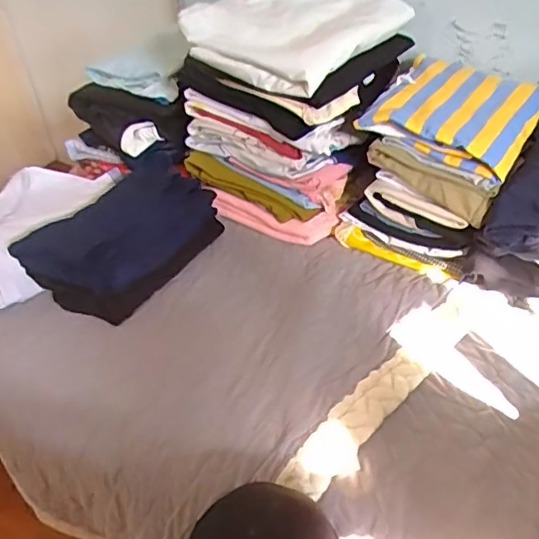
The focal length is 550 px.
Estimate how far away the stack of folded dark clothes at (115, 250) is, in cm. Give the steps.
Edges: (54, 301), (191, 177)
Physical size: about 25.3 cm
Size in the image = sqrt((191 - 54)^2 + (301 - 177)^2) = 185 px
Depth = focal length * physical size / size in the image = 550 * 25.3 / 185 = 75.2 cm
